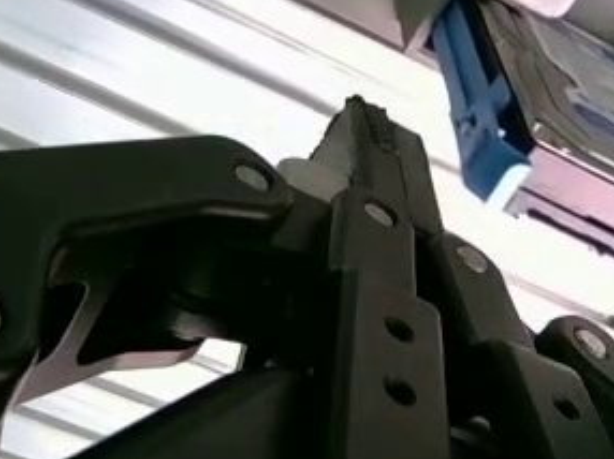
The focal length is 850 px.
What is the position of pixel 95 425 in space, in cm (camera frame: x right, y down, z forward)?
(-11.7, 10.9, 47.3)

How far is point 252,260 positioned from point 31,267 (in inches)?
1.37

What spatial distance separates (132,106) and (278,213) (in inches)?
10.75

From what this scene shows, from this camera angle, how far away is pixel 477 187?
207 mm

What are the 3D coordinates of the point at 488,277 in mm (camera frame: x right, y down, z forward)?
(26, 7, 124)

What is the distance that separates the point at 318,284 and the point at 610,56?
0.25 m

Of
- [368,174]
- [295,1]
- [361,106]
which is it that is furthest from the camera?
[295,1]

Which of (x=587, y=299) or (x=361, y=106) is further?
(x=587, y=299)

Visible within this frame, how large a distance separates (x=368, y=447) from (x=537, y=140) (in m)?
0.15

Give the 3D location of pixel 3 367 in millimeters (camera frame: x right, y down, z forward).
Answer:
(-26, 12, 72)

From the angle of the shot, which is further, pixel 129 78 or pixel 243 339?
pixel 129 78

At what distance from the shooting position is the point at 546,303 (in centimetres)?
42.4

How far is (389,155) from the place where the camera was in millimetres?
144

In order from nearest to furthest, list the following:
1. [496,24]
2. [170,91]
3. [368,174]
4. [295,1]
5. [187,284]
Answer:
[187,284] < [368,174] < [496,24] < [295,1] < [170,91]

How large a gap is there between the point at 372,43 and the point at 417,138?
0.675 ft

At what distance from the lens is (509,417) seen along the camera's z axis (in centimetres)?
9.3

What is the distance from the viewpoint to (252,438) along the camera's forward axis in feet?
0.27

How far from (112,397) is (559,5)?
34.2 centimetres

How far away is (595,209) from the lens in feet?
0.71

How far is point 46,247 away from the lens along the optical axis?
0.09 meters

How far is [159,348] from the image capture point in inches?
4.33

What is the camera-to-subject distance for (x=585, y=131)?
227 millimetres

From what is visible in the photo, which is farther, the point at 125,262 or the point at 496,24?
the point at 496,24
